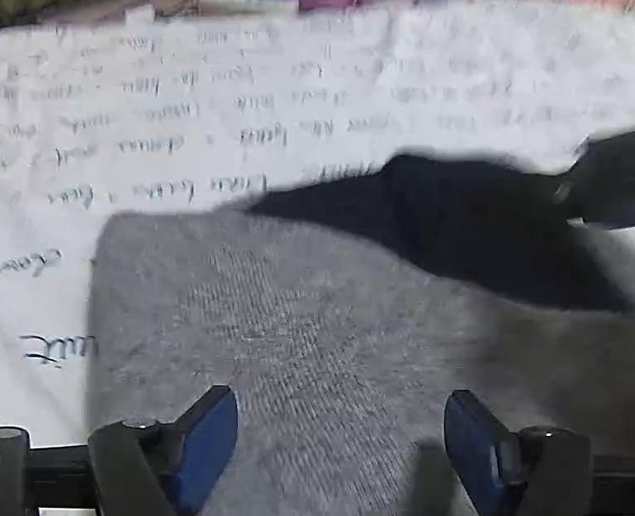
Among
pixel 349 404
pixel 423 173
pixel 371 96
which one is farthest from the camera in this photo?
pixel 371 96

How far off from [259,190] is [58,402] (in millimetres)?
177

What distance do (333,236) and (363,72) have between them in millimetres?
331

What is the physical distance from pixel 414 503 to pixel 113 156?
309 mm

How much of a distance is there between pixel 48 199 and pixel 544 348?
27.5 centimetres

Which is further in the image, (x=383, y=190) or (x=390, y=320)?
(x=383, y=190)

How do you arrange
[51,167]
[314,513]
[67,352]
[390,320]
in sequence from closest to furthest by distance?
[314,513] → [390,320] → [67,352] → [51,167]

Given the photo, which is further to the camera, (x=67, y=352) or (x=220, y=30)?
(x=220, y=30)

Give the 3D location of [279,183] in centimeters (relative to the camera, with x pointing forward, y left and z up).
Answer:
(34.9, 2.2, 4.2)

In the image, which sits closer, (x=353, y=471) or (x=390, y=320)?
(x=353, y=471)

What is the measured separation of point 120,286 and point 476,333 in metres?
0.125

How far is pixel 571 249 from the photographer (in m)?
0.232

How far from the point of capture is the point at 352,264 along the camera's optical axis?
0.227 metres

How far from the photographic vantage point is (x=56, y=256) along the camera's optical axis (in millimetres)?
278

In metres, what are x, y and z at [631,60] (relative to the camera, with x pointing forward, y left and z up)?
(0.598, -0.349, 0.222)

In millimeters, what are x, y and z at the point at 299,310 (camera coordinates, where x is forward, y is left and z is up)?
(203, 6, -17)

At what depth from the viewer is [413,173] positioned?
27.3 centimetres

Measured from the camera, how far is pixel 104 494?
0.078 m

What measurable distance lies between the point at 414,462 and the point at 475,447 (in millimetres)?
49

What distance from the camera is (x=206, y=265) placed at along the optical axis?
22.6 centimetres

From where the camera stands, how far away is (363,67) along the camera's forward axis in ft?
1.793

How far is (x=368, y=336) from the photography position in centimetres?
19.1

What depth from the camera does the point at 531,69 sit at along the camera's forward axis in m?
0.573
